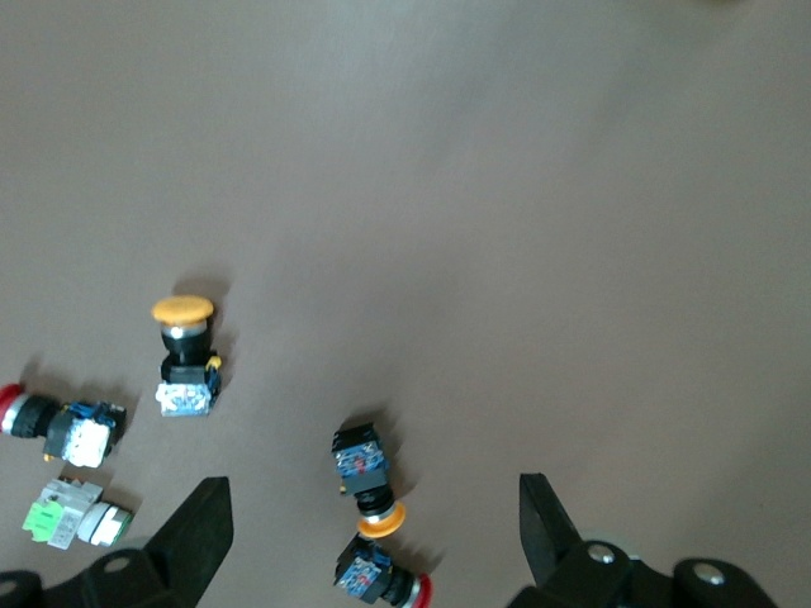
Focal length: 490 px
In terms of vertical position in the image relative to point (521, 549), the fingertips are further up.
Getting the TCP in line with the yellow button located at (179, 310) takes 137 millimetres to the left and 38 millimetres up.
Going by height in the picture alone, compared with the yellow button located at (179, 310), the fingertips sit lower.
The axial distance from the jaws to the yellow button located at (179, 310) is 160 millimetres.
